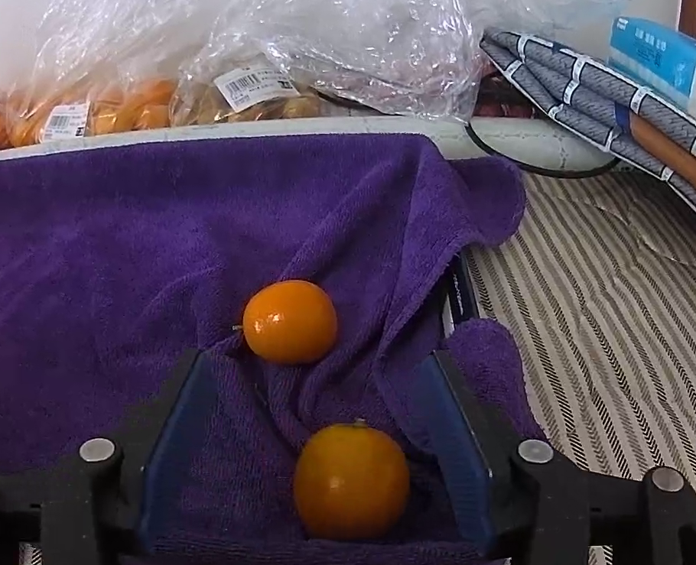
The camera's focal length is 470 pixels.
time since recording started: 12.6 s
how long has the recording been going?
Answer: it's been going for 12.6 seconds.
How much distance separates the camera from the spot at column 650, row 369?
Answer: Around 16.9 centimeters.
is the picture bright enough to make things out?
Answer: yeah, it's lit well enough to see the main things clearly.
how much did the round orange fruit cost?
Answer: i can't tell the price of the fruit from a photo.
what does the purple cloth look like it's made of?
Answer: it looks like a soft, fuzzy towel fabric, maybe terry or microfiber.
